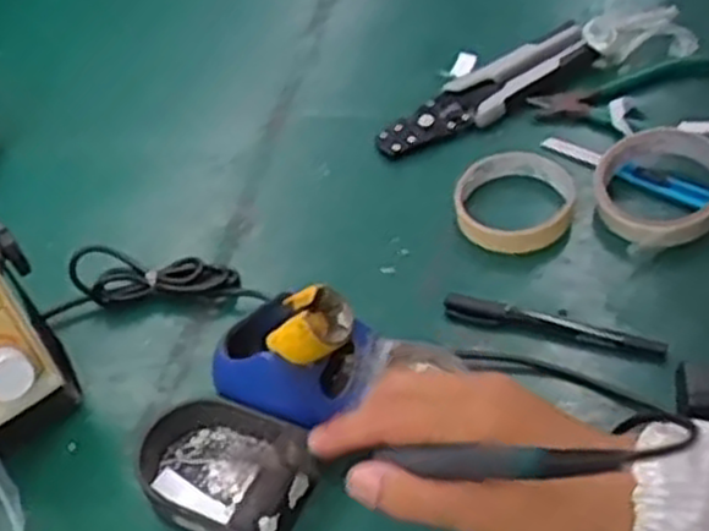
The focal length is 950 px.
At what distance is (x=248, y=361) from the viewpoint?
548 mm

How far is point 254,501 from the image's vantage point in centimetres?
50.8

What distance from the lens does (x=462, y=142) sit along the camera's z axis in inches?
28.28

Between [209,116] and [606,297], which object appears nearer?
[606,297]

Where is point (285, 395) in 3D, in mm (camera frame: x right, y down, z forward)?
(-40, 75, 543)

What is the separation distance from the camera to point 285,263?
0.663 m

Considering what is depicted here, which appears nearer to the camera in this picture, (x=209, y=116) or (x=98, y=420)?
(x=98, y=420)

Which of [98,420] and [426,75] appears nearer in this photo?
[98,420]

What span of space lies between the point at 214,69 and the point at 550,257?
0.319 meters

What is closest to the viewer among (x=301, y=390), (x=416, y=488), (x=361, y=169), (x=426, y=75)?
(x=416, y=488)

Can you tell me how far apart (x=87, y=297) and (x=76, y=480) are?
134 mm

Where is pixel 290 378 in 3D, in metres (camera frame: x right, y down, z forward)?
(-0.037, 0.065, 0.540)

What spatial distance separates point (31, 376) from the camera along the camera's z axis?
530 mm

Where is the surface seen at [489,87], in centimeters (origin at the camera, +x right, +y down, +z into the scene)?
(10.5, -13.8, 74.7)

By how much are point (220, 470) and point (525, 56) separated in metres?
0.406

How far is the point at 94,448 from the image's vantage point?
1.923 ft

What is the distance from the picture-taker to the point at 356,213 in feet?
2.235

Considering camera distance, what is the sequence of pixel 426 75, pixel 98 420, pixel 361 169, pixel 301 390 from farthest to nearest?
pixel 426 75 > pixel 361 169 > pixel 98 420 > pixel 301 390

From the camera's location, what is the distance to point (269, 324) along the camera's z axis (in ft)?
1.800

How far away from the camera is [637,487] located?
1.388ft

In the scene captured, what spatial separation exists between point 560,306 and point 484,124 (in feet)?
0.593

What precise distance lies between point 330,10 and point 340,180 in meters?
0.220

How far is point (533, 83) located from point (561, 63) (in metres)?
0.030
